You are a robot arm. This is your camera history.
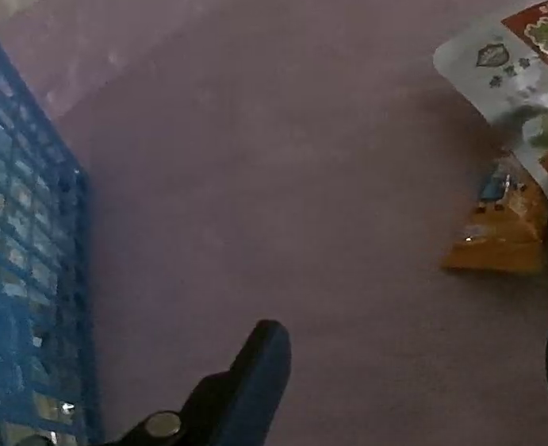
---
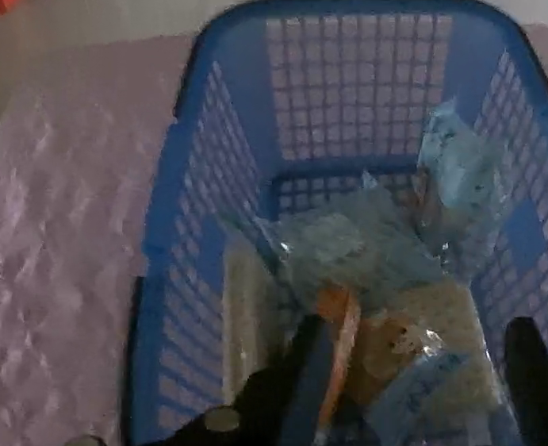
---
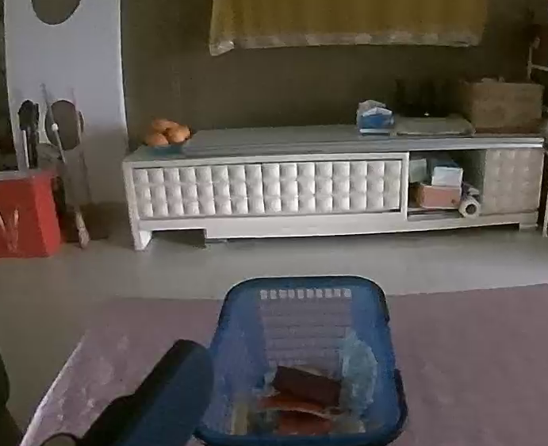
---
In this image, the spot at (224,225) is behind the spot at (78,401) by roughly 136.3 centimetres.
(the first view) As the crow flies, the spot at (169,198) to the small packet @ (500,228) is 13.1 centimetres.
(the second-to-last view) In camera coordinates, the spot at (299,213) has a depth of 32.5 centimetres.
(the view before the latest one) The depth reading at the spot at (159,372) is 15.7 centimetres.
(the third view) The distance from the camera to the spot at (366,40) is 187.1 centimetres.
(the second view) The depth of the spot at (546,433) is 7.0 centimetres.
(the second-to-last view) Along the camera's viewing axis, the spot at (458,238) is 24.4 centimetres out.
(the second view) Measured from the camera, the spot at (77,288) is 32.0 centimetres away.
